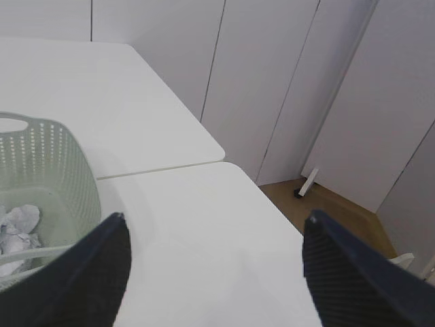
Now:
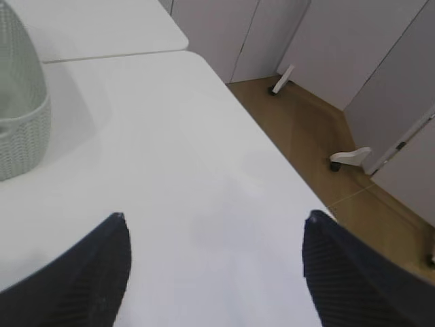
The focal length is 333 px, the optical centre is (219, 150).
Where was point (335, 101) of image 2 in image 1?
[365, 203]
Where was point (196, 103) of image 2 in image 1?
[238, 215]
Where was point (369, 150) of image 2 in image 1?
[413, 256]
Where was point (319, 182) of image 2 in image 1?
hidden
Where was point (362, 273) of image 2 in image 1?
on the gripper
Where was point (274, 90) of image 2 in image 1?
[301, 193]
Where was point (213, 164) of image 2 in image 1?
[263, 285]
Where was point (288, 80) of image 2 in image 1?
[313, 182]
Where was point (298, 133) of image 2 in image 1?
hidden
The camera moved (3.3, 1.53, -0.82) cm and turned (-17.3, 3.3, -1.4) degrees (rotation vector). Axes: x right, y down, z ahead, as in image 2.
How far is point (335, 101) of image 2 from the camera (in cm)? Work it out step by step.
Same point in image 1: (365, 203)
Lens distortion: small
Corrected for the turn = (365, 203) rotated by (17.3, -3.3, 1.4) degrees = (342, 105)
Parallax in x = 342 − 335 = 7 px, too small to triangulate
Estimated depth ≈ 164.9 cm
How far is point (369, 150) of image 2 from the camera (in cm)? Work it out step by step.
Same point in image 1: (413, 256)
Lens distortion: small
Corrected for the turn = (413, 256) rotated by (17.3, -3.3, 1.4) degrees = (378, 155)
Parallax in x = 378 − 369 = 9 px, too small to triangulate
Estimated depth ≈ 141.6 cm
